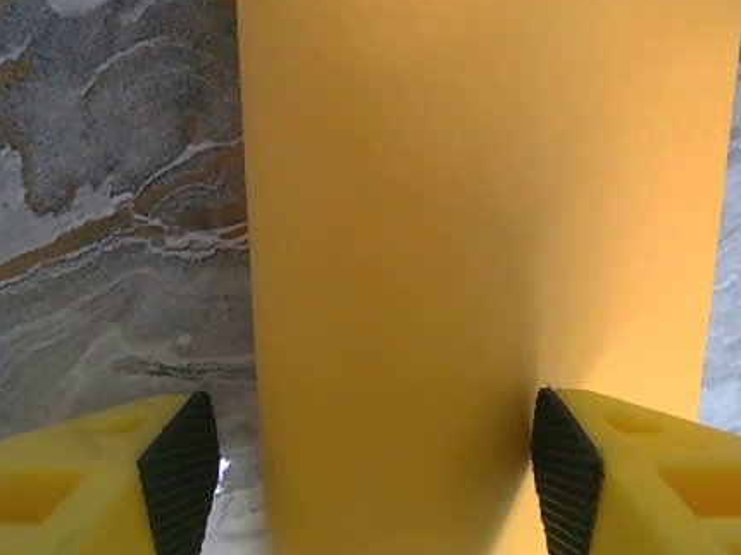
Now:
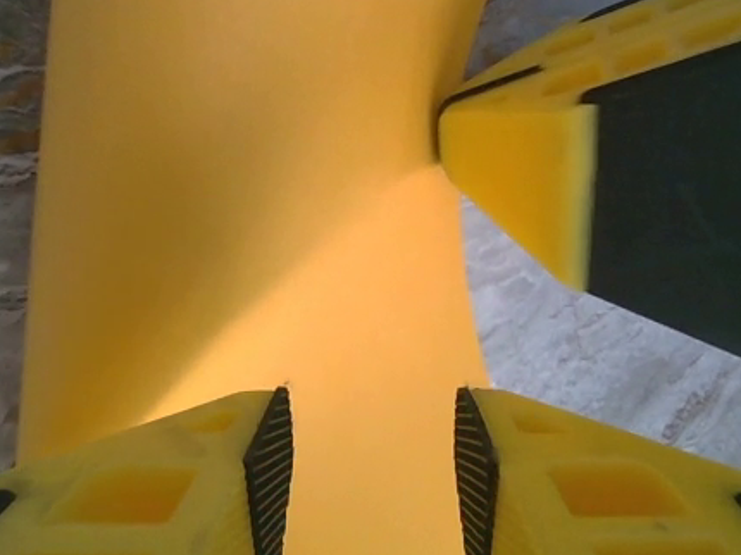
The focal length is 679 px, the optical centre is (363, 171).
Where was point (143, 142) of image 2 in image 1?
[323, 238]
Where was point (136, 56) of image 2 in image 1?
[320, 147]
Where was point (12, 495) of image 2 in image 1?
on the gripper
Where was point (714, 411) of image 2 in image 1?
out of view
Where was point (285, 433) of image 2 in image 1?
on the gripper
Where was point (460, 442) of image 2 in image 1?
on the gripper
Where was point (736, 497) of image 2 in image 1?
on the gripper
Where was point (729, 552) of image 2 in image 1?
on the gripper
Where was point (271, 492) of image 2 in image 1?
on the gripper
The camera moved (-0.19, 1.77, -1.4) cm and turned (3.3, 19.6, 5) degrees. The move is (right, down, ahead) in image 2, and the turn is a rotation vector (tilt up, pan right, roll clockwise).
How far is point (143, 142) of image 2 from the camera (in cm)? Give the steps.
Match in image 1: (323, 238)
Lens distortion: small
With the camera's turn undone = (323, 238) rotated by (-3.3, -19.6, -5) degrees = (83, 300)
Shift in y = 300 − 142 = 158 px
Pixels from centre = 300 − 171 = 129 px
Depth = (focal length × move down − pixels from centre × move ahead) / shift = (679 × 1.77 − 129 × (-1.4)) / 158 = (1201.83 − (-180.6)) / 158 = 1382.43 / 158 = 8.7 cm
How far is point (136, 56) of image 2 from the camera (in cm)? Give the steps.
Match in image 1: (320, 147)
Lens distortion: small
With the camera's turn undone = (320, 147) rotated by (-3.3, -19.6, -5) degrees = (72, 201)
Shift in y = 201 − 56 = 145 px
Pixels from centre = 201 − 171 = 30 px
Depth = (focal length × move down − pixels from centre × move ahead) / shift = (679 × 1.77 − 30 × (-1.4)) / 145 = (1201.83 − (-42)) / 145 = 1243.83 / 145 = 8.6 cm
